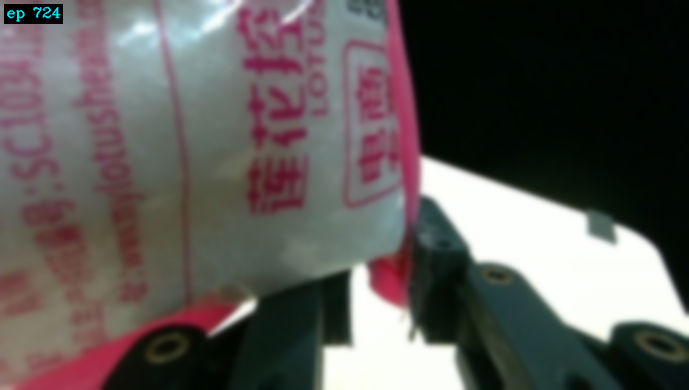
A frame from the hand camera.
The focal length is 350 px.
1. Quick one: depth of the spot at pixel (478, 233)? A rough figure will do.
about 0.25 meters
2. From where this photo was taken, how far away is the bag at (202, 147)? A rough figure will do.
about 0.05 meters
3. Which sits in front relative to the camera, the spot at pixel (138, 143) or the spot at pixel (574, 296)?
the spot at pixel (138, 143)
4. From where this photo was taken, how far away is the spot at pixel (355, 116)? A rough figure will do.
about 0.06 meters
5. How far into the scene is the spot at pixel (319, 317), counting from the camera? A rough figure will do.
about 0.06 meters
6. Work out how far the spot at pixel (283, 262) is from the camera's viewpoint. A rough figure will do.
about 0.06 meters
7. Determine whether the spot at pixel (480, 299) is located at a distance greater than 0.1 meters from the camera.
no
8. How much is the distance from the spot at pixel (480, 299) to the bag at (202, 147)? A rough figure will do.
about 0.05 meters
